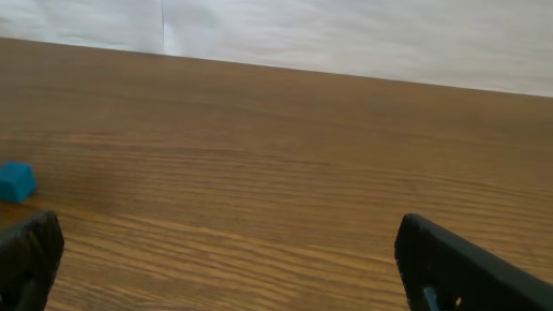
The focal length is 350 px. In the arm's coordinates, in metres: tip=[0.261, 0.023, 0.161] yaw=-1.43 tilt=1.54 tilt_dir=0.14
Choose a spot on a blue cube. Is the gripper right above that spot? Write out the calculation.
Blue cube: pixel (10, 182)
Spot straight below the gripper: below the picture
Error right in the picture ≈ -0.196 m
Error up in the picture ≈ 0.176 m
Picture right, in the arm's axes = (cos(yaw), sin(yaw)) = (cos(-1.43), sin(-1.43)) = (0.140, -0.990)
Picture up, in the arm's axes = (-sin(yaw), cos(yaw)) = (0.990, 0.140)
Move = error right · picture right + error up · picture up = -0.196 · (0.140, -0.990) + 0.176 · (0.990, 0.140) = (0.147, 0.219) m
Target = tip + move = (0.261, 0.023) + (0.147, 0.219) = (0.408, 0.242) m
Distance to move = √(0.147² + 0.219²) = 0.264 m
Lined up (within 0.02 m)? 0.264 ≥ 0.02, so no
